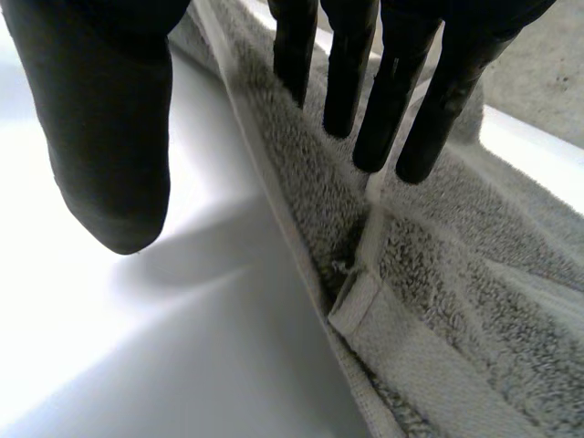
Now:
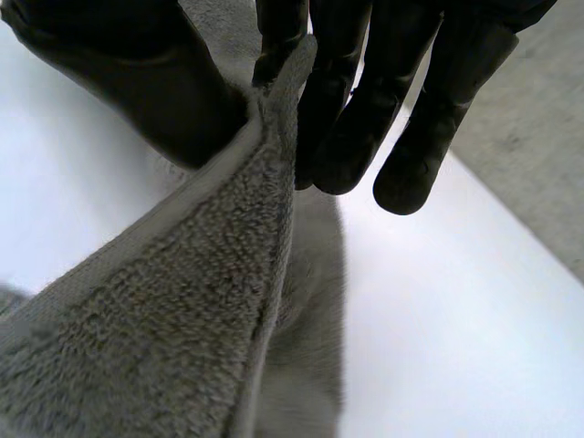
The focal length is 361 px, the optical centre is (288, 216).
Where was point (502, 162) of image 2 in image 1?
[557, 104]
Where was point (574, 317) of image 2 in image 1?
out of view
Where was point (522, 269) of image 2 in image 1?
out of view
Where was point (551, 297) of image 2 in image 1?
out of view
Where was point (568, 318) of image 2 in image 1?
out of view
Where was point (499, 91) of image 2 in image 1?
[535, 40]
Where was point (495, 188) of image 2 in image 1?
[557, 131]
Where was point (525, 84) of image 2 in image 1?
[560, 25]
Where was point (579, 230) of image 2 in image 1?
out of view
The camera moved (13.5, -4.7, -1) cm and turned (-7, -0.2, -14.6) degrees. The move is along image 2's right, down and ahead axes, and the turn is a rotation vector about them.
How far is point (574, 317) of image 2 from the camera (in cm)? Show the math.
Same point in image 1: out of view, so can't triangulate
Depth: about 45.5 cm
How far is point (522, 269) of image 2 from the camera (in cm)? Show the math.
Same point in image 1: out of view, so can't triangulate
Depth: about 47.2 cm
